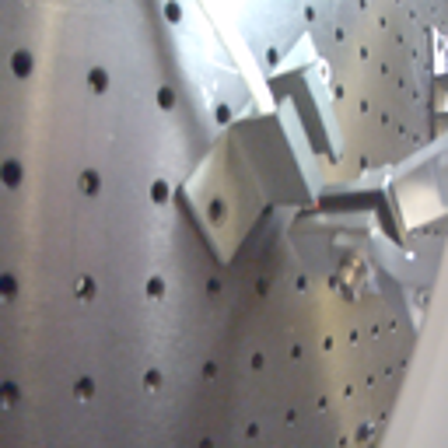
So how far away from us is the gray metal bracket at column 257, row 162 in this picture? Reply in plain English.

Judging by eye, the gray metal bracket at column 257, row 162 is 13.7 centimetres from the camera.

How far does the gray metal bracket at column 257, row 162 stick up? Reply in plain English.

The gray metal bracket at column 257, row 162 rises 2.9 centimetres from the table.

